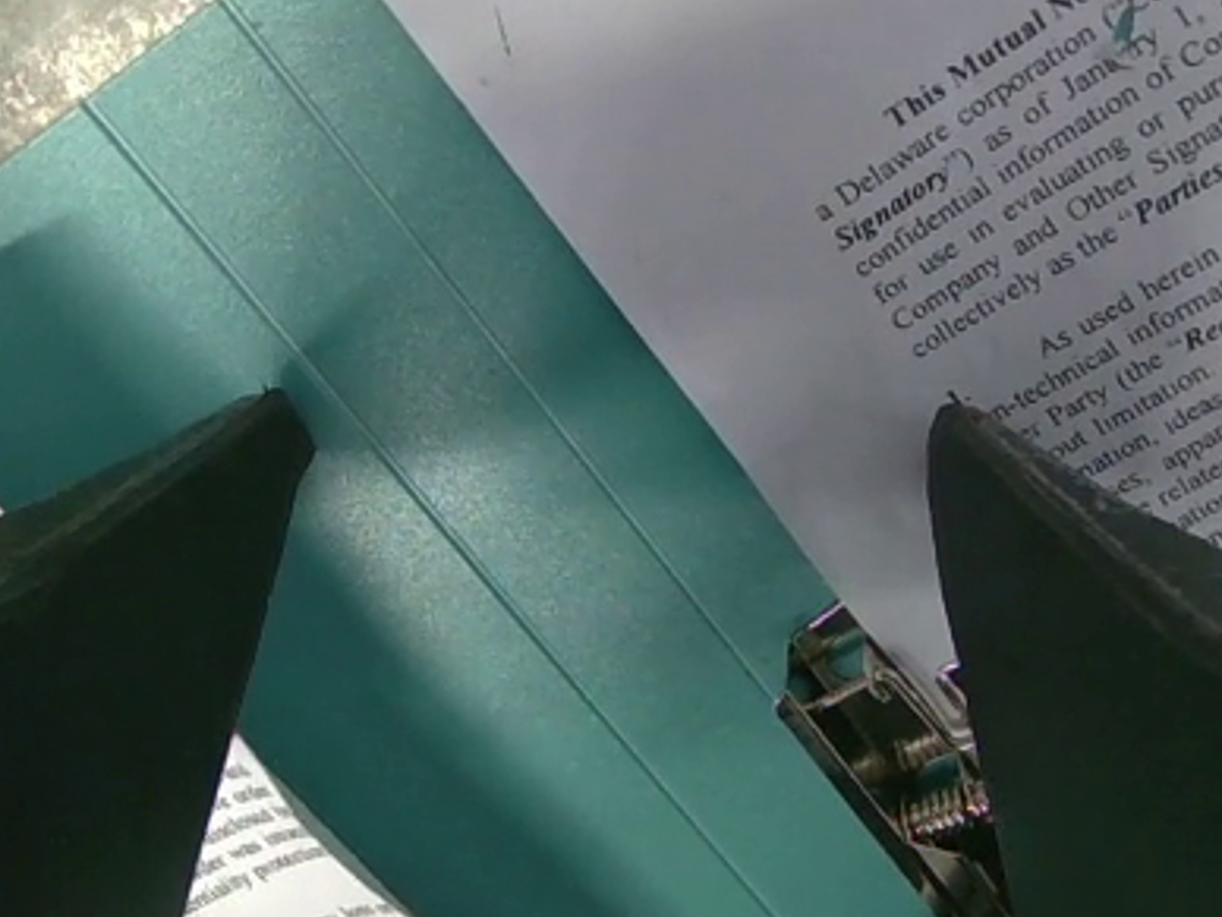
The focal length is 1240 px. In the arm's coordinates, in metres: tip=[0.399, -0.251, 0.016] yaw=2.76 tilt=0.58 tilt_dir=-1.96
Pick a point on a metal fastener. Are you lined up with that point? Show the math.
Metal fastener: pixel (896, 754)
Going straight down, the gripper lands at: (605, 423)
Offset right in the picture ≈ 0.038 m
Offset up in the picture ≈ -0.047 m
Picture right, in the arm's axes = (cos(yaw), sin(yaw)) = (cos(2.76), sin(2.76)) = (-0.928, 0.372)
Picture up, in the arm's axes = (-sin(yaw), cos(yaw)) = (-0.372, -0.928)
Move = offset right · picture right + offset up · picture up = 0.038 · (-0.928, 0.372) + (-0.047) · (-0.372, -0.928) = (-0.018, 0.058) m
Target = tip + move = (0.399, -0.251) + (-0.018, 0.058) = (0.381, -0.193) m
Distance to move = √((-0.018)² + 0.058²) = 0.061 m
Lined up (within 0.02 m)? 0.061 ≥ 0.02, so no
